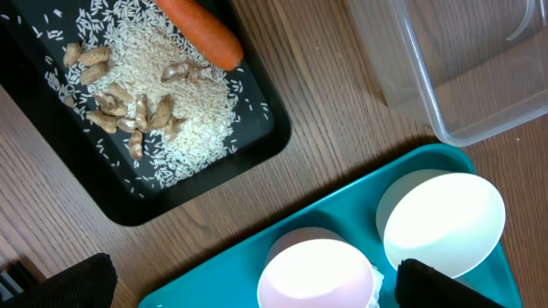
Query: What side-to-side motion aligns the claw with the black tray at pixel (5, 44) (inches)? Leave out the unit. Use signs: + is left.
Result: 8.2
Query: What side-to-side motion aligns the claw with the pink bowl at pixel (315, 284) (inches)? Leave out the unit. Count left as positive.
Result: -2.7
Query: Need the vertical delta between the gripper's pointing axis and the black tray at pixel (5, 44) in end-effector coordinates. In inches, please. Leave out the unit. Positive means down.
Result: -2.2
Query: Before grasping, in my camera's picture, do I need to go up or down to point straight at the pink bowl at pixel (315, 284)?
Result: down
